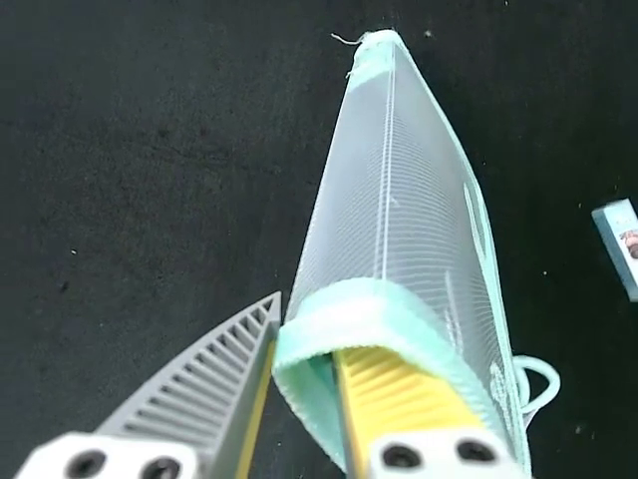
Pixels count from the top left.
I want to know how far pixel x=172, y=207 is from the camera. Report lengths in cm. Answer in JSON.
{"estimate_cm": 30.0}

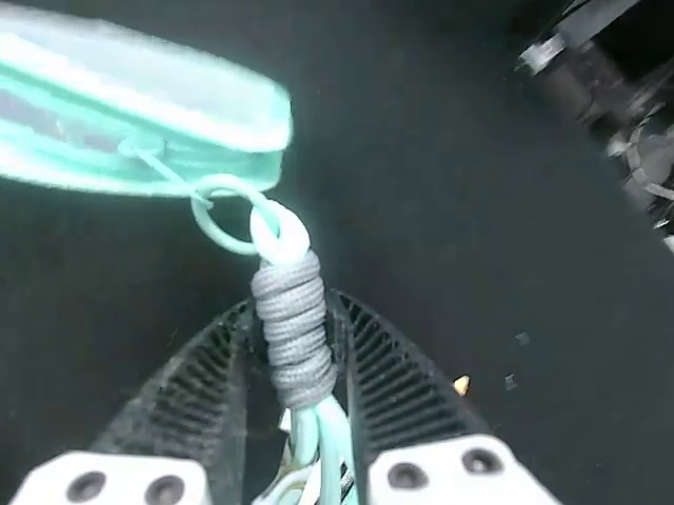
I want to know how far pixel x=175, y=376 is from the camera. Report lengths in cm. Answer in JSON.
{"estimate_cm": 9.9}

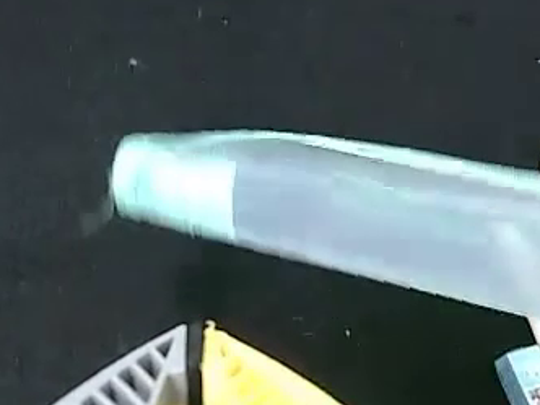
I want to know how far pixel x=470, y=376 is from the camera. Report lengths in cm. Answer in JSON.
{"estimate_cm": 31.5}

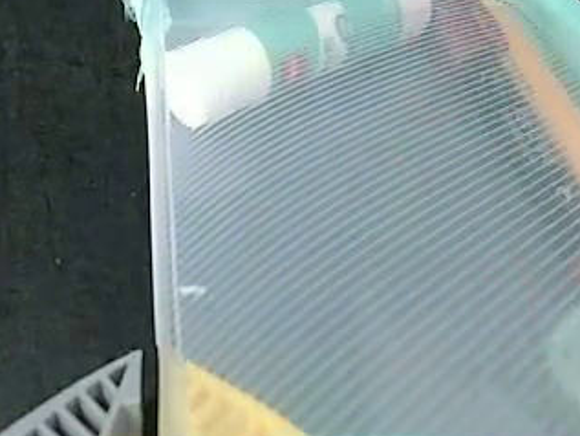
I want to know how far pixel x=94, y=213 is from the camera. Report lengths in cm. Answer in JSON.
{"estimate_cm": 27.0}

